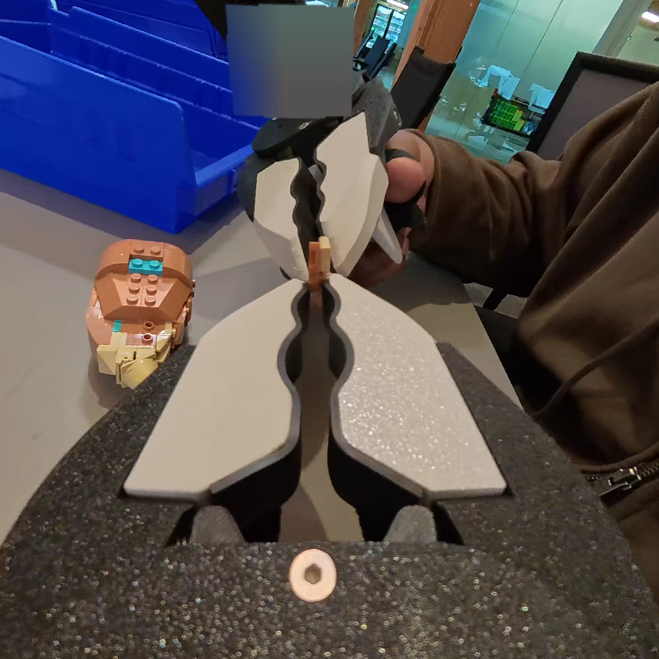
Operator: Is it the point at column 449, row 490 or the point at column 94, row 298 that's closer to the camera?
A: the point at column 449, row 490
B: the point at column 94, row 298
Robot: A: the point at column 449, row 490
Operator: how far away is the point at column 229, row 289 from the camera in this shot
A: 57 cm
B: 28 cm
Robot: B: 28 cm
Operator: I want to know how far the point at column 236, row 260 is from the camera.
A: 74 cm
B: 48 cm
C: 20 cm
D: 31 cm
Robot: D: 31 cm
